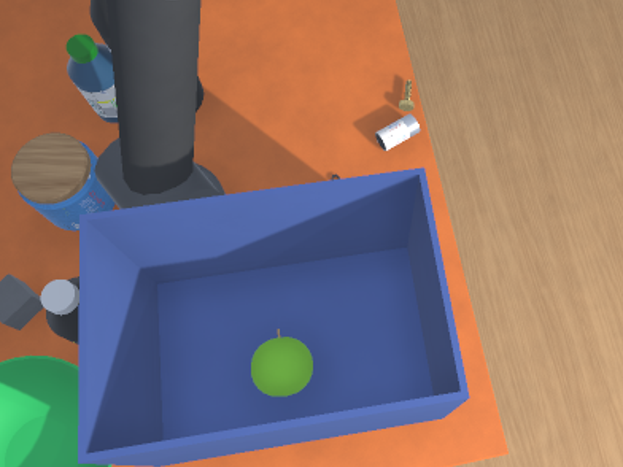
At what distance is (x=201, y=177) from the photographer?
747 mm

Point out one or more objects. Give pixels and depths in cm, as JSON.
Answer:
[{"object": "bottle", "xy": [92, 75], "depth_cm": 81.4}, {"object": "battery", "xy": [398, 132], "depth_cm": 84.7}, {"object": "jar", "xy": [59, 180], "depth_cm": 78.1}, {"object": "bowl", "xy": [8, 461], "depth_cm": 78.5}]

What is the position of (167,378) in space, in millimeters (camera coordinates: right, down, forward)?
(-152, 155, 799)

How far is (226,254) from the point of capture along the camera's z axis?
2.511 ft

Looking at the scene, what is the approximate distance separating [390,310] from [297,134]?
0.25m

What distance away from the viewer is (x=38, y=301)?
821 mm

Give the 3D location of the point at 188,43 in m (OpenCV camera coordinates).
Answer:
(-0.096, -0.149, 0.558)

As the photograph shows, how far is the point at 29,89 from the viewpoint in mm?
932

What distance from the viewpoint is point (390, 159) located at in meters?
0.86

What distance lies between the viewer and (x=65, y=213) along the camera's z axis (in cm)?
80.7

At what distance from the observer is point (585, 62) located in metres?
1.81

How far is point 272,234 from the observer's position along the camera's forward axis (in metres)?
0.72
